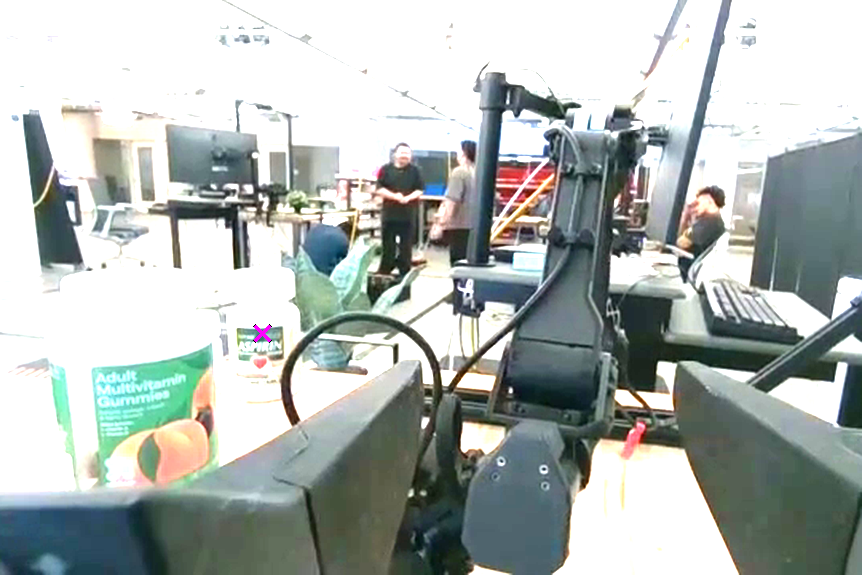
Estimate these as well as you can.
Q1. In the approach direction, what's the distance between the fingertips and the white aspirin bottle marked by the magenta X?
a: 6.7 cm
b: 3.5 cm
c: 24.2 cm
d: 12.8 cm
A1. c

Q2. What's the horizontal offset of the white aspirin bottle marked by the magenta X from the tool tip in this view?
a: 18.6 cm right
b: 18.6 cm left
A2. b

